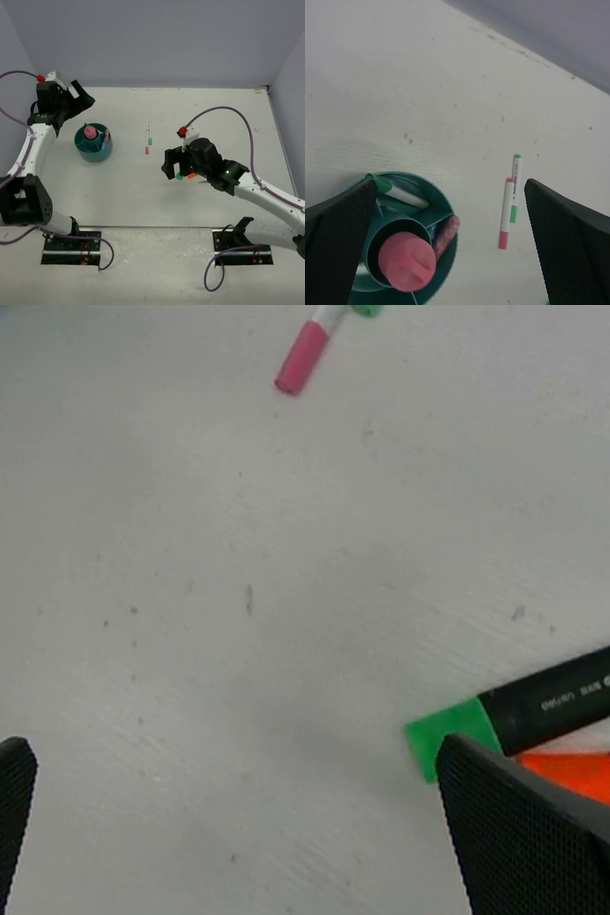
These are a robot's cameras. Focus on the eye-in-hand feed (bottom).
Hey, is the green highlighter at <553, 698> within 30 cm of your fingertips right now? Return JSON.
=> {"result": true}
